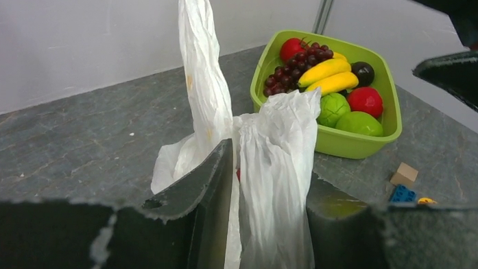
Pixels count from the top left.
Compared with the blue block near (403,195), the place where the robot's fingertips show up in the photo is higher.
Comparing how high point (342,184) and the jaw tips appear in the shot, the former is lower.
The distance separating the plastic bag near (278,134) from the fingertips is 0.03 metres.
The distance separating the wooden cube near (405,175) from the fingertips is 0.44 metres.
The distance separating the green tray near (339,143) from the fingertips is 0.38 metres.
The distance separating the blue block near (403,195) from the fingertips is 0.43 metres.
